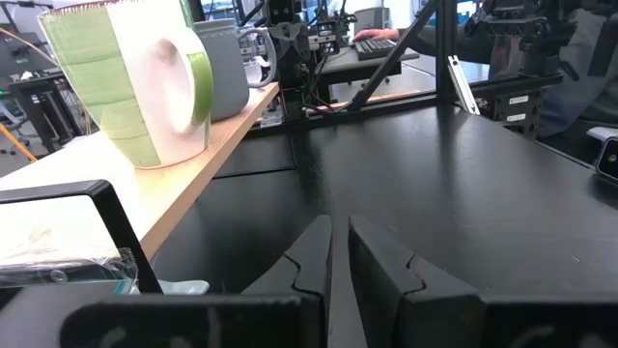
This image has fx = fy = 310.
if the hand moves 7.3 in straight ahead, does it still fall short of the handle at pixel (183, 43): no
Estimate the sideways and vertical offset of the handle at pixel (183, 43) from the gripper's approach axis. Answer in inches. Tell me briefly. Go 3.1 in to the left and 2.6 in up.
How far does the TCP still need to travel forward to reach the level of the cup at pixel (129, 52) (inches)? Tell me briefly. About 3.3 in.
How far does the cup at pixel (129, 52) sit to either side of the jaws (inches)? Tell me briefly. Around 4.3 in to the left.
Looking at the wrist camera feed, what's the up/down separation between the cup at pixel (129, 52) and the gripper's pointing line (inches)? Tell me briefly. Jog 2.4 in up.
